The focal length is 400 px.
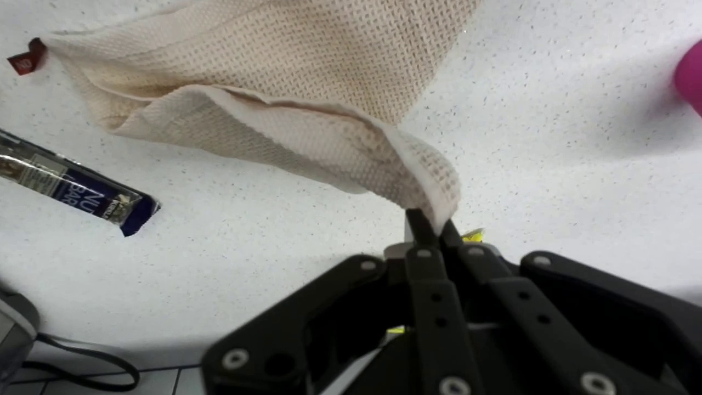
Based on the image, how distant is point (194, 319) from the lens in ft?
1.666

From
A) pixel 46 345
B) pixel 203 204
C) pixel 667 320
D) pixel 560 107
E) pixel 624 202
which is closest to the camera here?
pixel 667 320

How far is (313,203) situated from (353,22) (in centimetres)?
17.7

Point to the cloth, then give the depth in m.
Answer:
[351, 132], 0.214 m

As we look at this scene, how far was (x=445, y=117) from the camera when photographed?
0.317 m

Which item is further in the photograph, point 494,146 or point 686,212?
point 686,212

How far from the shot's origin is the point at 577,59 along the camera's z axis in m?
0.290

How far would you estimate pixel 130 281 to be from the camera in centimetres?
44.7

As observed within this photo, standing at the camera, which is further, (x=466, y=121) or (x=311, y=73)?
(x=466, y=121)

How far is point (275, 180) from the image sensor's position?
35.3cm

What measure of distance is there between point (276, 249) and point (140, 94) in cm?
20.3

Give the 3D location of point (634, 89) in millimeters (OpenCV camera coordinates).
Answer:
(218, -80, 312)

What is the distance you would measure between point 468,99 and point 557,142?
99 mm

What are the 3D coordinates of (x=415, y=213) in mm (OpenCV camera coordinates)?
(24, 8, 158)

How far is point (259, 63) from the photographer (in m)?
0.262

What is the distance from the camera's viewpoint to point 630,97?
1.038ft

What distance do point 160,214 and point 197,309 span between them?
170 millimetres

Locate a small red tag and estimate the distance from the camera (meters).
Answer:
[24,60], 0.266 meters

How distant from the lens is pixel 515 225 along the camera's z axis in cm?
41.8
